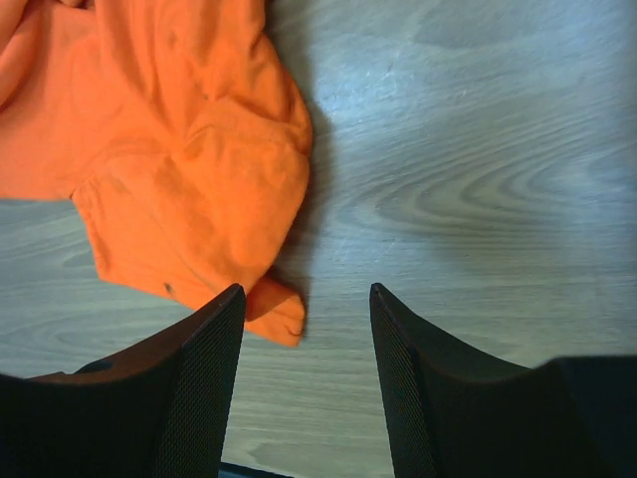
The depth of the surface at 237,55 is 175 mm.
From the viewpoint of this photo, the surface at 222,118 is 186 mm away.
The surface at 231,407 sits 285 mm from the camera.
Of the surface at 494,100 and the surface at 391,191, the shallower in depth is the surface at 494,100.
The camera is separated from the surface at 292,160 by 177 mm.
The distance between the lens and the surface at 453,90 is 160 mm.
